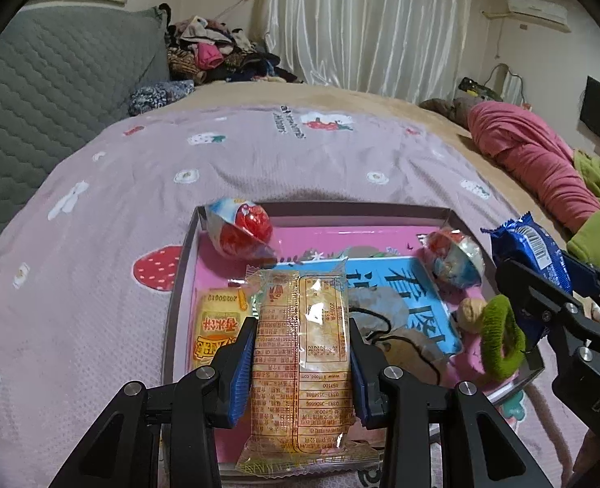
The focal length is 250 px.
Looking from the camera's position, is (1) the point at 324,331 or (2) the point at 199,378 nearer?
(2) the point at 199,378

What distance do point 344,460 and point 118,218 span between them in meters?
0.320

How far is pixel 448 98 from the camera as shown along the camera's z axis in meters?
2.231

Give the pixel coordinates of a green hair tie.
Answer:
(506, 339)

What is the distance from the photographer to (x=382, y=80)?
205.3 cm

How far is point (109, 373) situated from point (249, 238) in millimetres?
157

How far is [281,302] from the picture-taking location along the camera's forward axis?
104 mm

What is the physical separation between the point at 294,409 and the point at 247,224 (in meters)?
0.145

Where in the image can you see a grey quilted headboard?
(61,86)

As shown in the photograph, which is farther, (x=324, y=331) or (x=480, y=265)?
(x=480, y=265)

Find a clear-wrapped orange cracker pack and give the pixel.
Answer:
(302, 359)

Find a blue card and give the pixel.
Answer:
[391,290]

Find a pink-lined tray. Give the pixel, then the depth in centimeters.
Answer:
(184, 265), 19.0 centimeters

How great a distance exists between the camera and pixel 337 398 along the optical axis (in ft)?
0.261

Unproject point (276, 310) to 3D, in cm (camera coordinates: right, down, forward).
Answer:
(-1.0, 2.8, 10.3)

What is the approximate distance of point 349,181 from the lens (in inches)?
13.21

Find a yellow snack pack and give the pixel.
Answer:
(216, 331)

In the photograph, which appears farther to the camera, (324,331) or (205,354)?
(205,354)

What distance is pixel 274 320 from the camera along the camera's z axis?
0.100 m

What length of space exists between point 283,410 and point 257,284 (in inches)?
2.49

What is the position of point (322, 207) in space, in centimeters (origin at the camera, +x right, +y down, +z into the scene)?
(2.3, -3.9, 26.0)

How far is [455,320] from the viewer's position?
0.195 meters

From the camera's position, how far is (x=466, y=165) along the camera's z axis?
492mm
